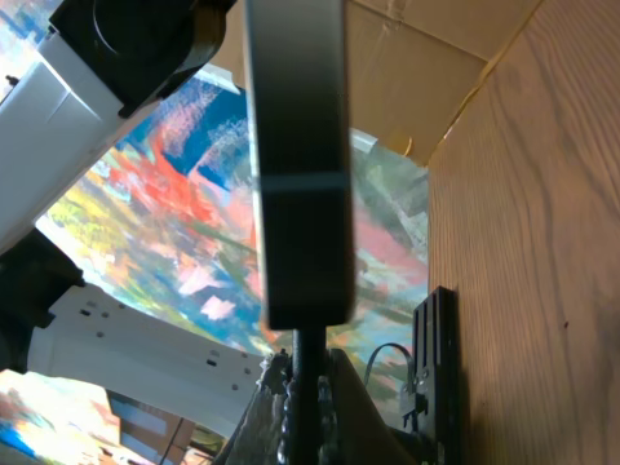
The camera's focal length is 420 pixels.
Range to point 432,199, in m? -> 0.699m
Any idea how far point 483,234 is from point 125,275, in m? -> 1.133m
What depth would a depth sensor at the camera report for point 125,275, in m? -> 1.302m
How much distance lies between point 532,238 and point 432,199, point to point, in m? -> 0.308m
